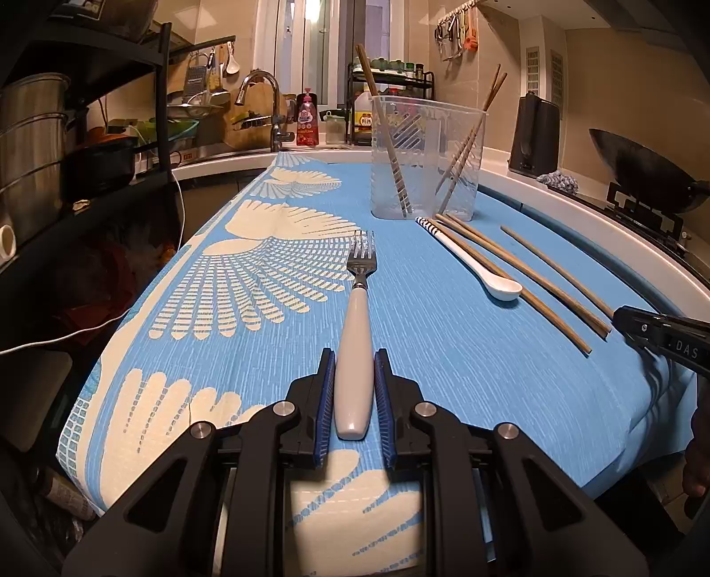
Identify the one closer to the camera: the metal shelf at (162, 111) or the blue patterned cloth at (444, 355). The blue patterned cloth is closer to the camera.
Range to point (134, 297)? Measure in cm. 54.1 centimetres from the camera.
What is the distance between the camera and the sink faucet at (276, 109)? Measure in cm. It's 94.8 centimetres away.
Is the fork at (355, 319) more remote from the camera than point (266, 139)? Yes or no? No
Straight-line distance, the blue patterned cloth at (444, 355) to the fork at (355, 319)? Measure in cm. Around 5.2 centimetres, point to point.
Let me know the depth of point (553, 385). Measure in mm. Looks like 111 millimetres.
